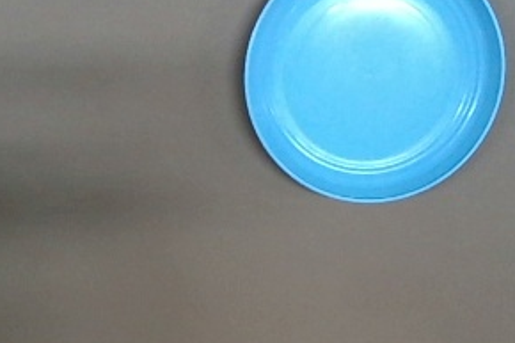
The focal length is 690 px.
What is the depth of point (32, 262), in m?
0.58
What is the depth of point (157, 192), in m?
0.57
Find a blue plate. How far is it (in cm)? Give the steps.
Position in the image: (375, 52)
Edge pixels: (245, 71), (503, 71)
Span in pixels = 503 - 245 = 258 px
True span: about 19.6 cm
Distance = focal length * true span / span in pixels = 690 * 19.6 / 258 = 52.4 cm
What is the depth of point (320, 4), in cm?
52.0
